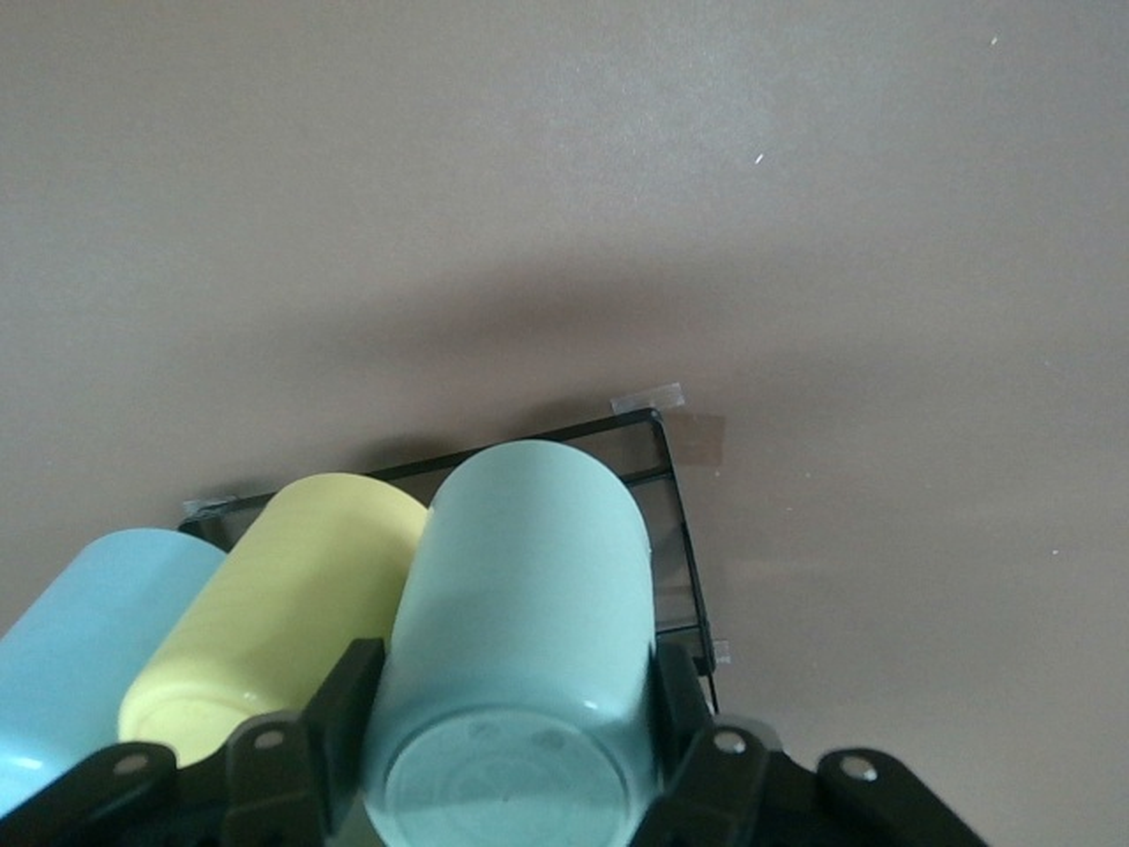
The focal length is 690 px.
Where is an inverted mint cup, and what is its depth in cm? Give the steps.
Location: (521, 583)
Edges: (388, 644), (655, 644)
Span in pixels = 655 - 388 = 267 px
Real span ≈ 5.8 cm
Distance = focal length × real span / span in pixels = 690 × 5.8 / 267 = 15.0 cm
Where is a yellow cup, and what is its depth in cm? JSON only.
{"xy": [283, 592], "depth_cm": 17.7}
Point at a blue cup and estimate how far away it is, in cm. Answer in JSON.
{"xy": [89, 636], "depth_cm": 18.6}
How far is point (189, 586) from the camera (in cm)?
21.1
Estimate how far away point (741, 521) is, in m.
0.311
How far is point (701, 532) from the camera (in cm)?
31.4
